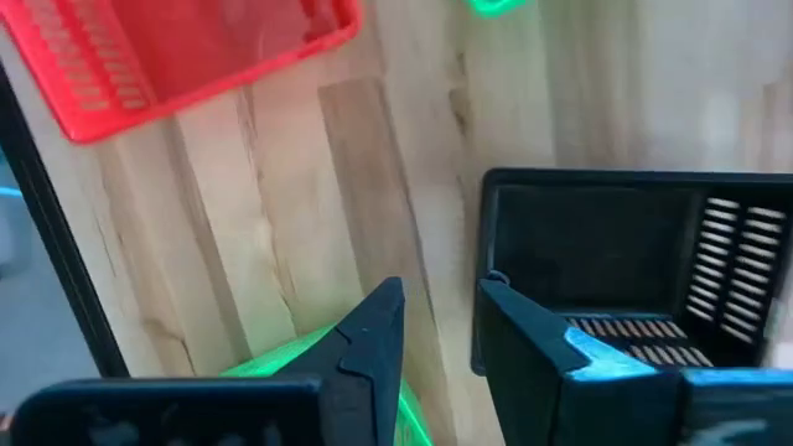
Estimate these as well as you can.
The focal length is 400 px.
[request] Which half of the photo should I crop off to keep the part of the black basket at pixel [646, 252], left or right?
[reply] left
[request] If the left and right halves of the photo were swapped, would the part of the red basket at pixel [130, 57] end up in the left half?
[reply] no
